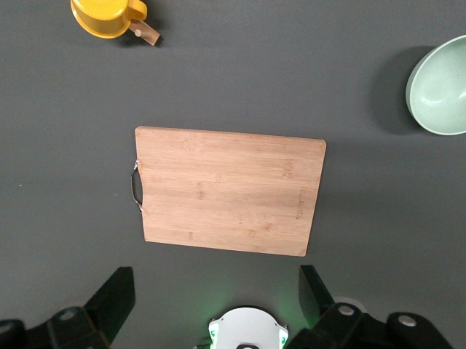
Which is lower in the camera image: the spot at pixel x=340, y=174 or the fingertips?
the fingertips

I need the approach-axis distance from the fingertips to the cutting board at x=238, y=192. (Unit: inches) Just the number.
14.1

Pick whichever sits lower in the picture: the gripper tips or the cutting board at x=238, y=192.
the gripper tips

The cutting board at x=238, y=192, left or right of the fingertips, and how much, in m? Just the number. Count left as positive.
-0.016

